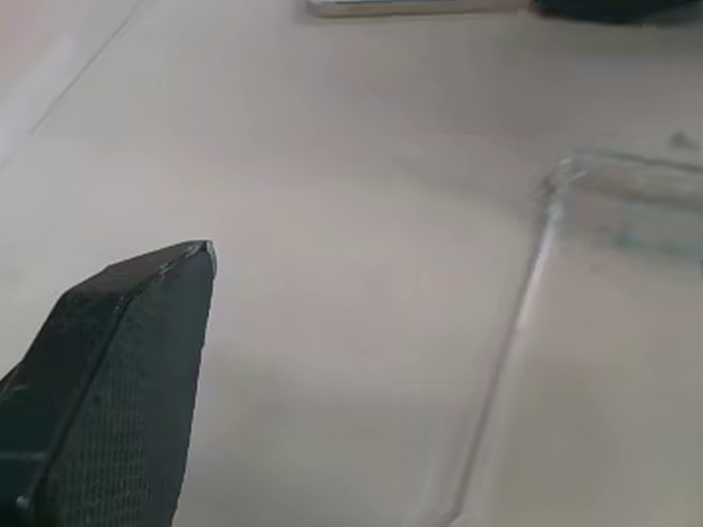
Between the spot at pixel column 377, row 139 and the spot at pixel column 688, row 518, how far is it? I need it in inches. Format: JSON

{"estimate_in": 5.5}

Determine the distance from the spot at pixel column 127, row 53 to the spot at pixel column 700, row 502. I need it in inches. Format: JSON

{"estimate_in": 9.3}

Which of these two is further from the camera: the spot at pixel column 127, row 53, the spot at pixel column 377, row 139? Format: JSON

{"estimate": "spot at pixel column 127, row 53"}

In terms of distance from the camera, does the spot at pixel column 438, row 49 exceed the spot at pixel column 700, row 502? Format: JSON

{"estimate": true}

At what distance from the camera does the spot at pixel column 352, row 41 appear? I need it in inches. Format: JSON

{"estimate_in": 10.6}

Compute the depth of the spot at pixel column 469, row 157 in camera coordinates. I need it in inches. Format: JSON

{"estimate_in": 9.1}

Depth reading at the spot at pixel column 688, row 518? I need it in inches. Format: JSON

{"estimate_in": 6.4}

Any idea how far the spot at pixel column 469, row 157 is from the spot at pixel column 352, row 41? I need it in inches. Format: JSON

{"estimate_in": 2.8}

